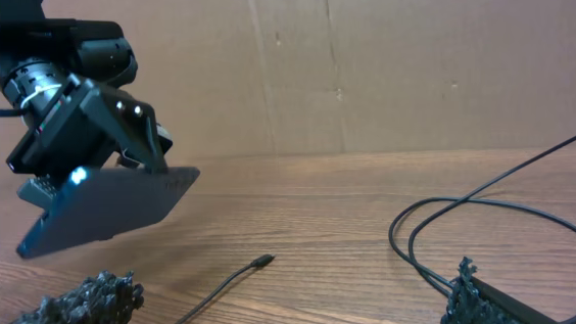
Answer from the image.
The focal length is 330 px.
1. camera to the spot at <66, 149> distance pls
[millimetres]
286 mm
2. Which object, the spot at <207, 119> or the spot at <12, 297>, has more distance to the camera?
the spot at <207, 119>
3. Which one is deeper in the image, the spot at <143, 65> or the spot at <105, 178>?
the spot at <143, 65>
